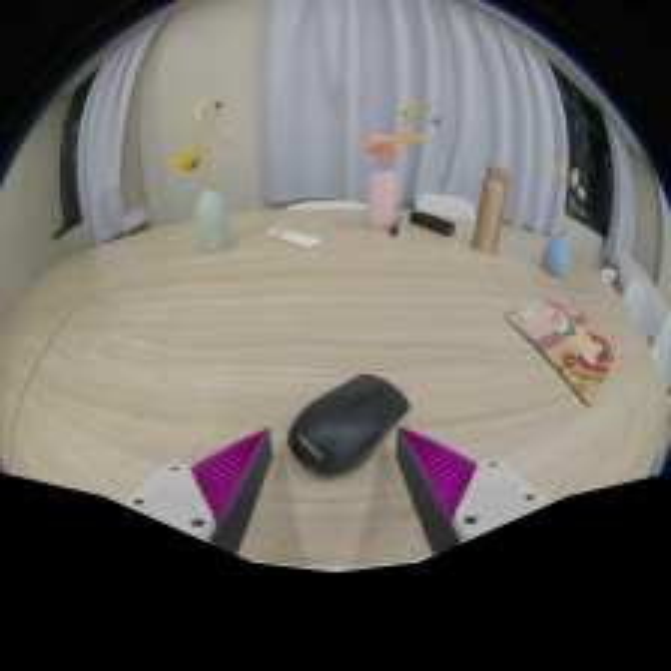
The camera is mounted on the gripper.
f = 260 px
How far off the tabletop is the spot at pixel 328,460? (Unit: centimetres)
2.4 centimeters.
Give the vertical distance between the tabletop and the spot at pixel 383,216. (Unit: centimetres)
3.8 centimeters.
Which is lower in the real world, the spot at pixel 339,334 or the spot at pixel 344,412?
The spot at pixel 339,334.
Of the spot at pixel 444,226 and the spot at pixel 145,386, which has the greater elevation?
The spot at pixel 444,226.
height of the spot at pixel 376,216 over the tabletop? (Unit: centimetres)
3.6 centimeters.
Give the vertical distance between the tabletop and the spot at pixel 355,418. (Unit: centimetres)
3.2 centimeters.
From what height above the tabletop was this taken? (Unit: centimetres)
19.9 centimeters.
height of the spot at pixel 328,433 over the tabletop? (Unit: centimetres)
3.2 centimeters.
